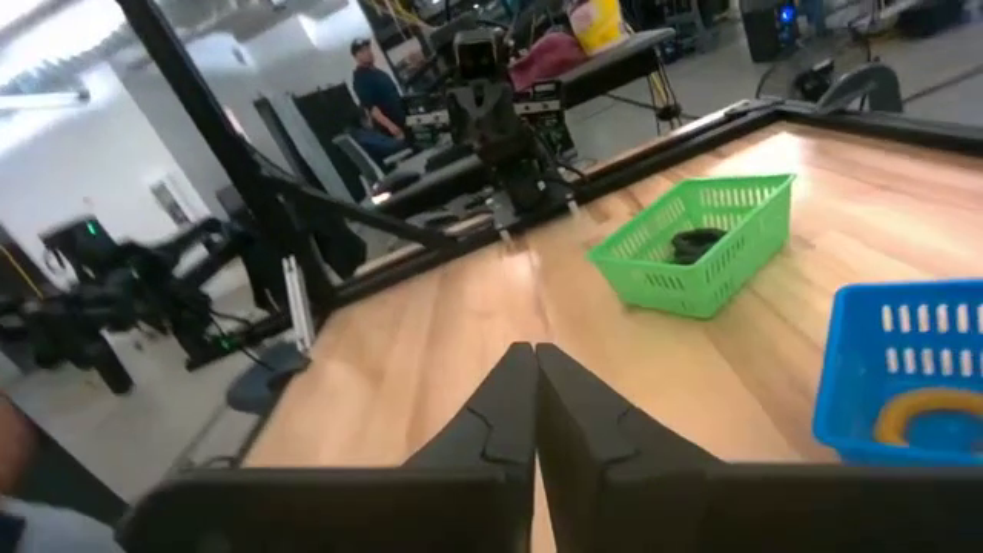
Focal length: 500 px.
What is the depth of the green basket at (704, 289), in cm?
40.0
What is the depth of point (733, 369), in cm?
32.8
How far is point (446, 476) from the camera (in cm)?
3.5
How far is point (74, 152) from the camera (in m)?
4.518
